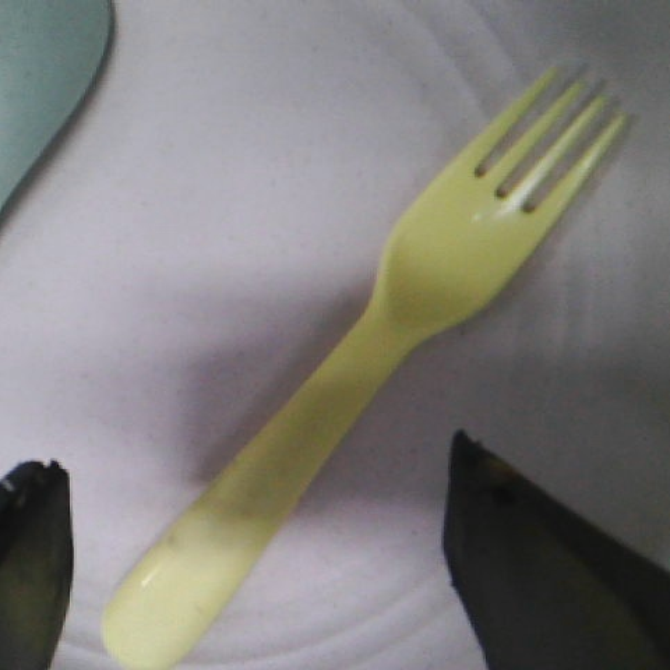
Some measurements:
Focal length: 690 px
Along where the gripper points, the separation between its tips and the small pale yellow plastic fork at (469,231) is 0.04 m.
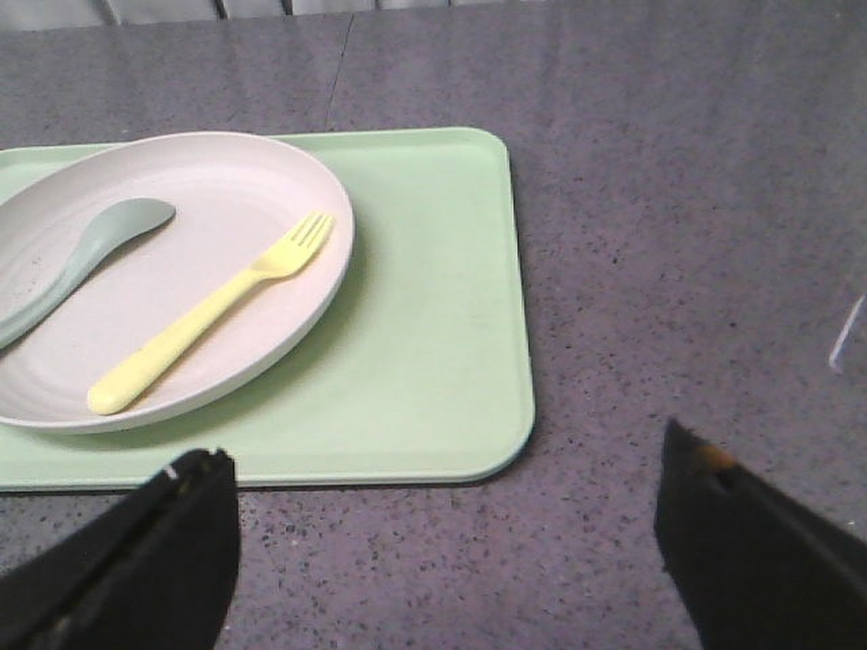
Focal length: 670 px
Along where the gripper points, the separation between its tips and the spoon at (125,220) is 0.29 m.
